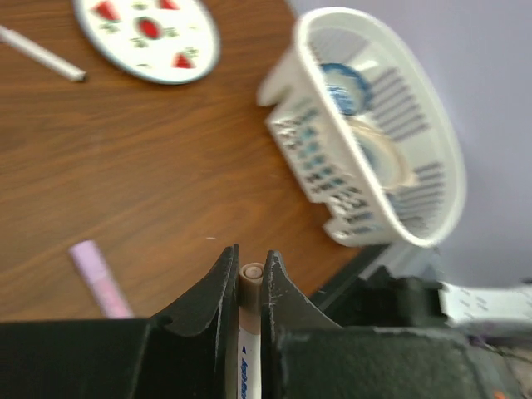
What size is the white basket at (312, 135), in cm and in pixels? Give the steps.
Actual size ≈ 38.2 cm
Edge pixels: (299, 18), (428, 246)
Size in the image = √((428 - 299)² + (246 - 18)²) = 262 px
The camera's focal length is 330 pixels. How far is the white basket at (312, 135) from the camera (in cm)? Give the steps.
Distance from the camera = focal length · actual size / size in the image = 330 · 38.2 / 262 = 48.1 cm
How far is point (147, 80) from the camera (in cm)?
47.5
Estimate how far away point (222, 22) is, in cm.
59.1
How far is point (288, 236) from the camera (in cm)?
54.4
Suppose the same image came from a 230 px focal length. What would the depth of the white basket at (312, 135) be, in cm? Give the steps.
Distance from the camera = focal length · actual size / size in the image = 230 · 38.2 / 262 = 33.5 cm
